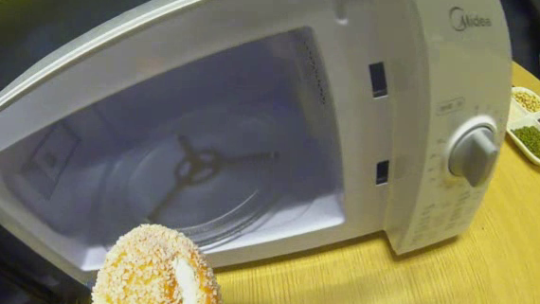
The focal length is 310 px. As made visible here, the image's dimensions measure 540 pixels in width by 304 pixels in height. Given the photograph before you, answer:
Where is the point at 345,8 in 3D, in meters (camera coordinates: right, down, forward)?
(0.044, -0.078, 0.131)

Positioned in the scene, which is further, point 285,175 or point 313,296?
point 285,175

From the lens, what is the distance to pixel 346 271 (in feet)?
0.840

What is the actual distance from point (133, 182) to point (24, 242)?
0.157 metres

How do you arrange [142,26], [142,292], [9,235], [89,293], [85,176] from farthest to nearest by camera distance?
1. [85,176]
2. [89,293]
3. [9,235]
4. [142,26]
5. [142,292]

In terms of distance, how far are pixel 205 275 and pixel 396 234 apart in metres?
0.183

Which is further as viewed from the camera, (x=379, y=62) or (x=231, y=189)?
(x=231, y=189)

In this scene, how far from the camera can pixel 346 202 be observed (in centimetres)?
23.3

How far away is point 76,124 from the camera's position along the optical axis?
311mm

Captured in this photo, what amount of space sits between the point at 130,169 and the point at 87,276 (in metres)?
0.160

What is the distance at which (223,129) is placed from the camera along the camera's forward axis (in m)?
0.367

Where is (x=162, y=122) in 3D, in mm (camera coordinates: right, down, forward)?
(-132, -44, 361)

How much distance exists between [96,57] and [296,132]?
0.245 meters

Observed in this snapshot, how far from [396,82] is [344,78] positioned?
34 mm

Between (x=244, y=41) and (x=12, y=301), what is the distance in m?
0.267

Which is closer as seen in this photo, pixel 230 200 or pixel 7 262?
pixel 7 262

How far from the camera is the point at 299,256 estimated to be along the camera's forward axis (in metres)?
0.278

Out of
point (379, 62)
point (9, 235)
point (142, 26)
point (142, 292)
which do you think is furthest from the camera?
point (9, 235)

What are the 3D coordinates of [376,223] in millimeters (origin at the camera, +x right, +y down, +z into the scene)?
(99, 65, 254)

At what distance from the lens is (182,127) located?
368 millimetres

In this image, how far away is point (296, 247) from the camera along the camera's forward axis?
0.260 m

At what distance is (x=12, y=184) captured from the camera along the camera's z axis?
7.28 inches

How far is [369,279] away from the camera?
0.244 meters
